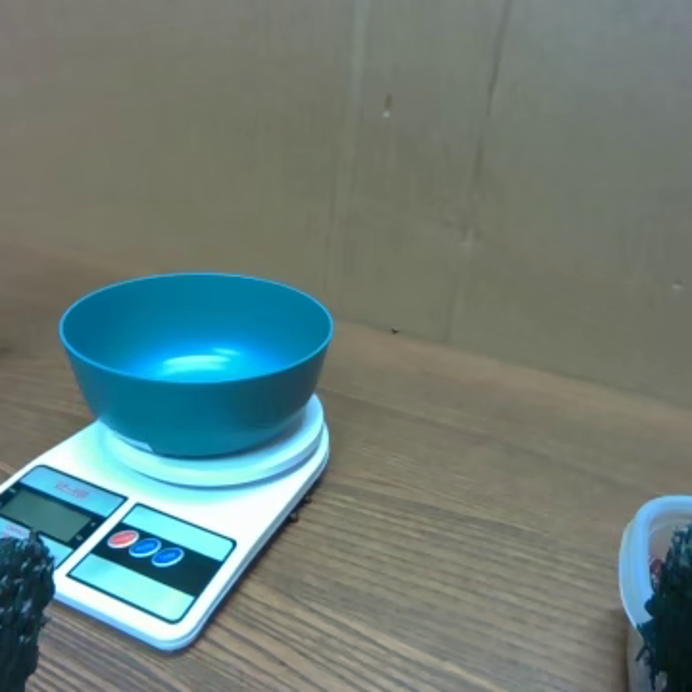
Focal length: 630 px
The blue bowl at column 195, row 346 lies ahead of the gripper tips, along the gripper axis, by 34.4 centimetres.
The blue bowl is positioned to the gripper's left.
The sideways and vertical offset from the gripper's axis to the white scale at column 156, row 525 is 11.1 centimetres left and 16.1 centimetres down.
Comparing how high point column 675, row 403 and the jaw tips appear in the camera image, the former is higher.
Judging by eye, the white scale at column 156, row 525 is 34.0 centimetres from the camera.
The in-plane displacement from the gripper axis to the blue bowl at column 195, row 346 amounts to 12.2 centimetres left and 12.2 centimetres down.
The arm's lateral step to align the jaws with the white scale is 11.1 centimetres left.
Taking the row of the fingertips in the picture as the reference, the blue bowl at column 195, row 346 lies above it.
